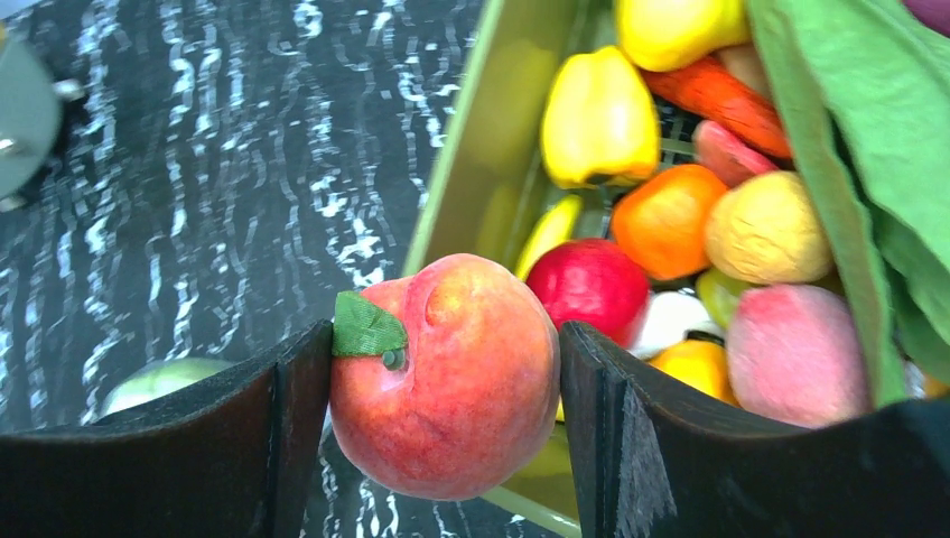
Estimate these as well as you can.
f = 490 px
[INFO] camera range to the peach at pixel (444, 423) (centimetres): 11.8
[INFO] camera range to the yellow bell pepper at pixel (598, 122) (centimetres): 28.9
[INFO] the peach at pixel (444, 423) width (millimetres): 63
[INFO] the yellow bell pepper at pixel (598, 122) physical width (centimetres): 6.8
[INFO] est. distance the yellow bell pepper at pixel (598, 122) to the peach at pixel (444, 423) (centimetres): 22.8
